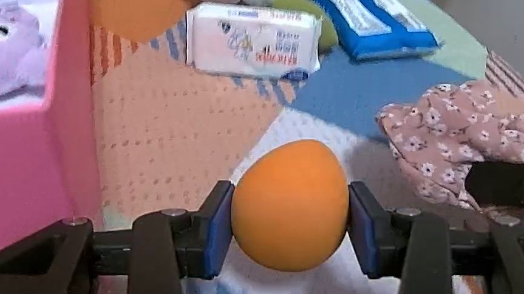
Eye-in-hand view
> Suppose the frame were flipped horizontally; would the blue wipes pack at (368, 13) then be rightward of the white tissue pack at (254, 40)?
No
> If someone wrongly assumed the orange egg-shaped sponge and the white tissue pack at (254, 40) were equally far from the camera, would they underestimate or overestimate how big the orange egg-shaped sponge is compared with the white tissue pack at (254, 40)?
Overestimate
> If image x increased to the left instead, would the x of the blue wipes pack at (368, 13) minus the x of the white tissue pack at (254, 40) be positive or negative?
Negative
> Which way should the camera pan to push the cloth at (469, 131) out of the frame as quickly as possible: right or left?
Left
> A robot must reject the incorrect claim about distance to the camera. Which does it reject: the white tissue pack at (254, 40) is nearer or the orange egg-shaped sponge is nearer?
The white tissue pack is nearer
